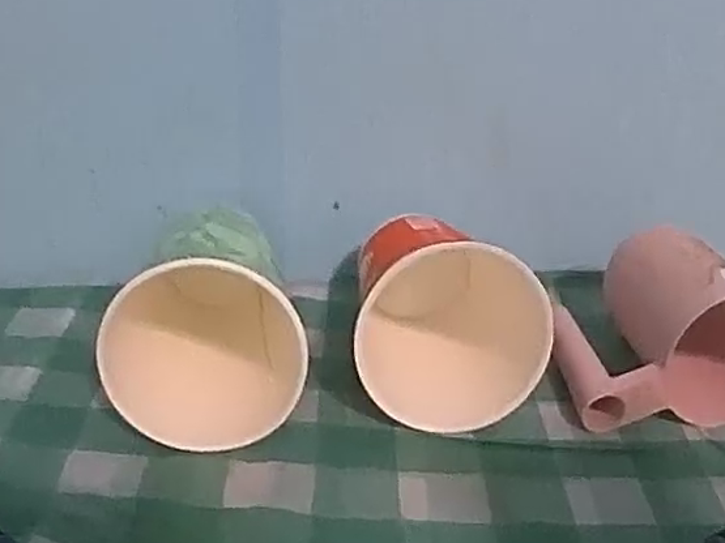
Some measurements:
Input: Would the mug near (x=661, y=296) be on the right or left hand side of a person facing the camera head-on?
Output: left
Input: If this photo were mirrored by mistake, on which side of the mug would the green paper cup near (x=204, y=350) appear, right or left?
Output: right
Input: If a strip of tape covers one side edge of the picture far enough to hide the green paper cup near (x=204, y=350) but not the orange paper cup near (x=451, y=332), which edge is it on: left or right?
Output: left
